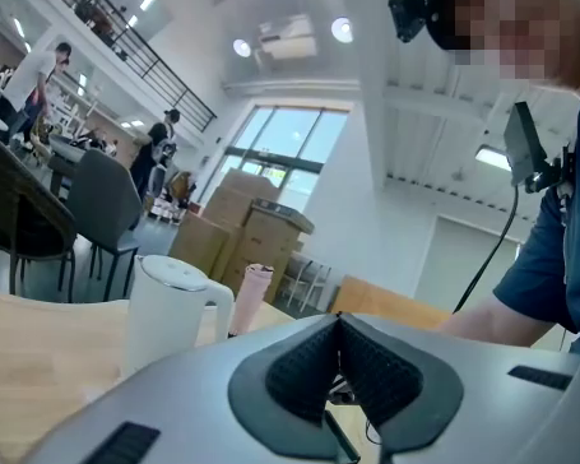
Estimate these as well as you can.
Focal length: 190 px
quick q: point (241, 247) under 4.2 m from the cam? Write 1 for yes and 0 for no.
1
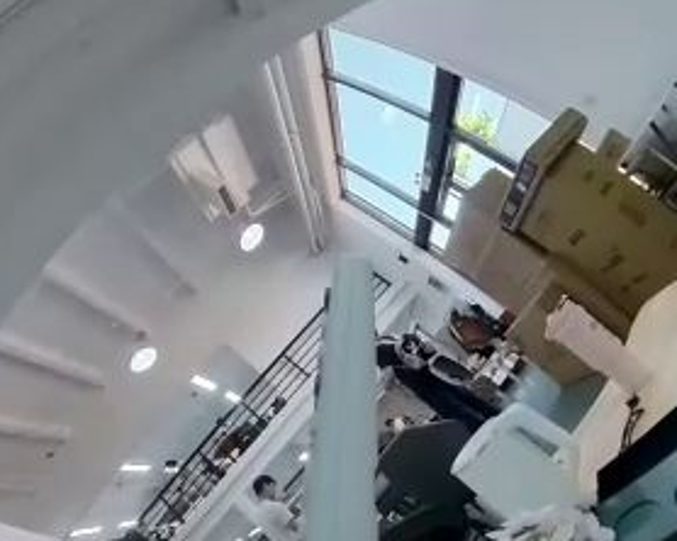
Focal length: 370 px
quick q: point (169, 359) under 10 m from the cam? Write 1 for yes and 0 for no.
1
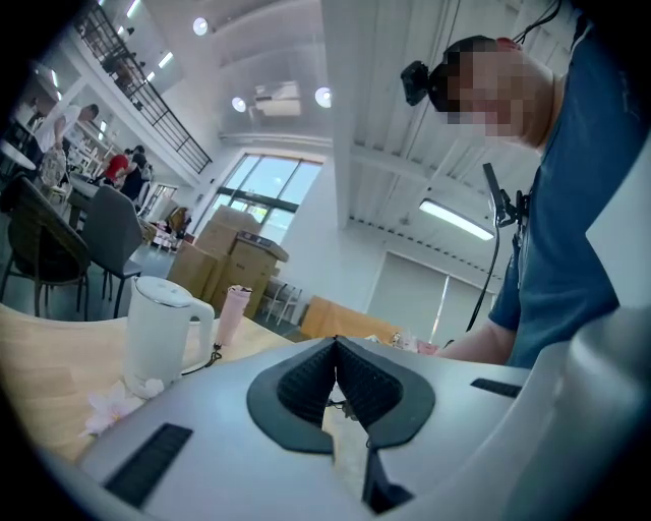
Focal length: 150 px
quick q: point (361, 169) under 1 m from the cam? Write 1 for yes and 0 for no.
0
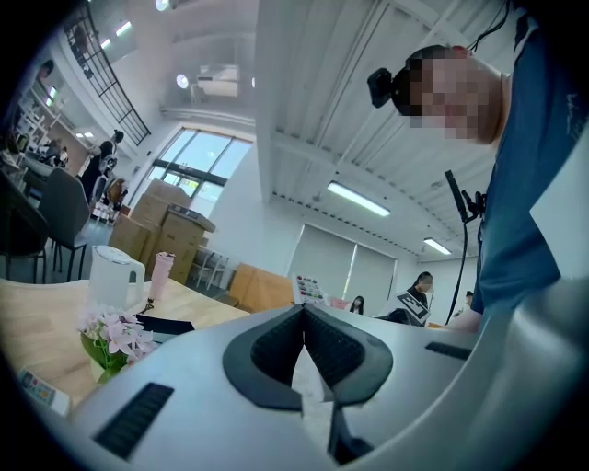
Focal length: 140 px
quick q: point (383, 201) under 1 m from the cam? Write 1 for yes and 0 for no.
0
